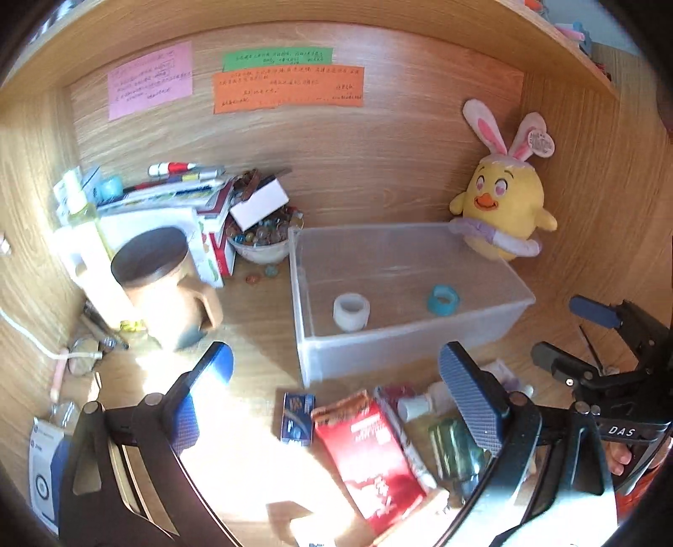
Depth to the point at (494,303), please. (in inches) Digits only. Answer: 11.6
In the actual world, the point at (152,404) is how far from the point at (134,134), in inches? Digits only. Answer: 15.5
does the point at (152,404) sit further than 4.7 in away from the lens
Reply YES or NO. Answer: NO
camera to the point at (298,71) distance pls
(in inches) Digits only. Answer: 10.5
